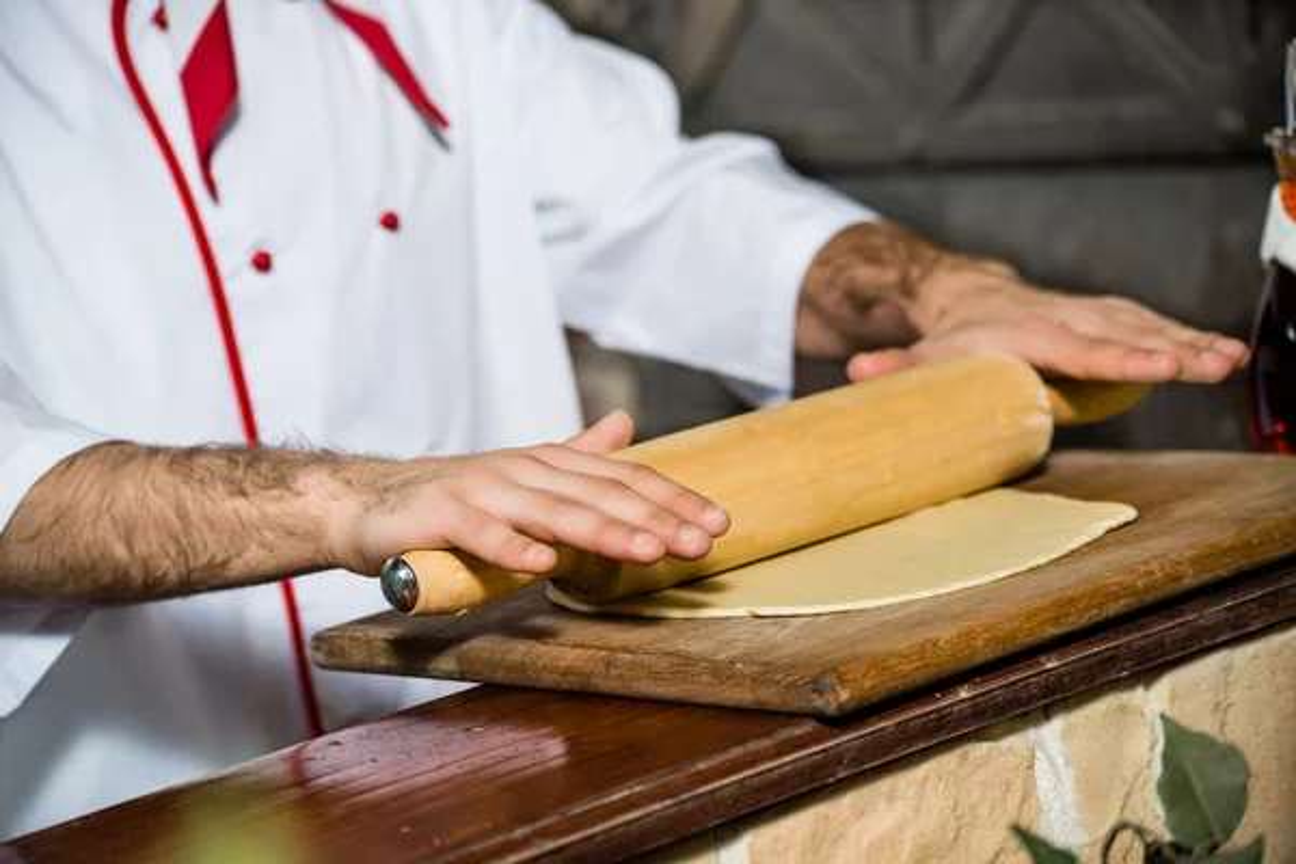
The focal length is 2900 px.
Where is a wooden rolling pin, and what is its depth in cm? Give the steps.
Pixel: (804, 471)
Edges: (389, 601), (1148, 387)
Span in the image = √((1148 - 389)² + (601 - 387)²) = 789 px
True span ≈ 38.4 cm
Depth = focal length × true span / span in the image = 2900 × 38.4 / 789 = 141.1 cm
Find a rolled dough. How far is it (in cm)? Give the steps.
Pixel: (891, 558)
Edges: (554, 601), (1132, 510)
Span in the image = √((1132 - 554)² + (601 - 510)²) = 585 px
True span ≈ 27.4 cm
Depth = focal length × true span / span in the image = 2900 × 27.4 / 585 = 135.8 cm
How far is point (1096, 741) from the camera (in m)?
1.262
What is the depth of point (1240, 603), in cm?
129.6
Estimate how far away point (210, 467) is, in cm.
132.1
